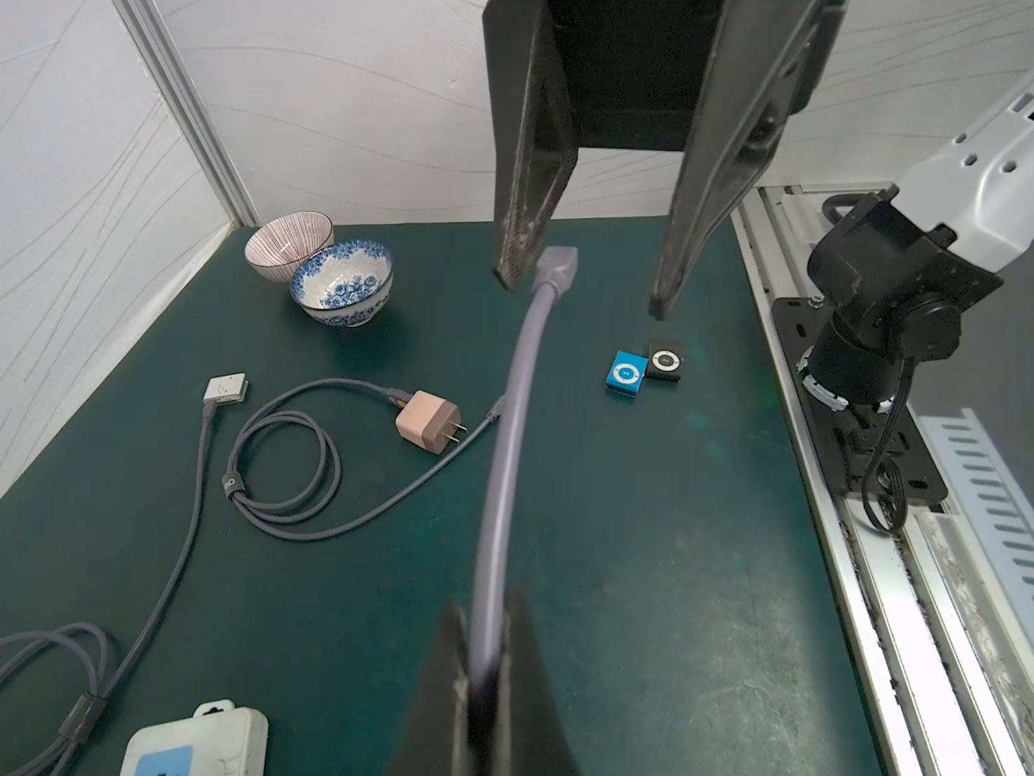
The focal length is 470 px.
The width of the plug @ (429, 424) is 2 in.
